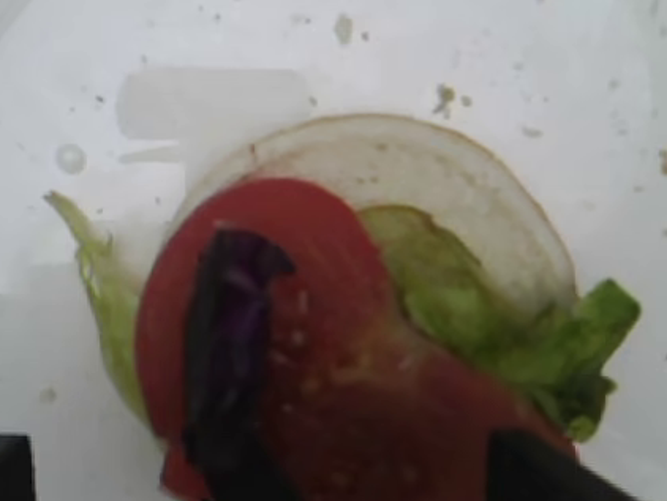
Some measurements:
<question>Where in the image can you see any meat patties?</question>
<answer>I can't tell, because I don't see any meat patties.</answer>
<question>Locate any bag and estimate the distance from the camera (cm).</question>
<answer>I can't tell, because I don't see any bag.</answer>
<question>Depth reading at the tomato at (342, 424), in cm?</question>
<answer>The depth is 14.2 cm.</answer>
<question>How far must I push the gripper forward so the fingertips line up with the cabbage at (234, 383), in cm?</question>
<answer>Around 1.5 cm forward.</answer>
